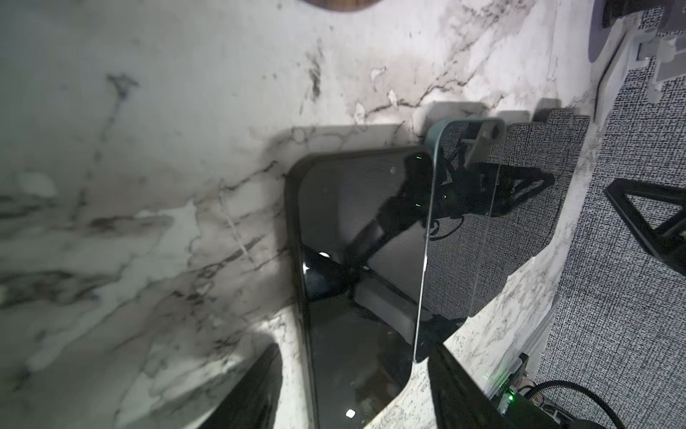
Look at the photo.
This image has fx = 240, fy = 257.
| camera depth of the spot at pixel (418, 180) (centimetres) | 10.9 |
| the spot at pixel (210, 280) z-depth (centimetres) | 7.4 |
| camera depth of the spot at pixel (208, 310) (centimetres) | 7.6 |
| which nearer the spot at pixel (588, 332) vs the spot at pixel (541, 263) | spot at pixel (541, 263) |
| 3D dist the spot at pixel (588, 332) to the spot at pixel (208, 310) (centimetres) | 74.5 |
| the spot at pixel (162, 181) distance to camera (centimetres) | 6.1 |
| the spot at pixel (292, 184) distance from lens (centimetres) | 7.7 |
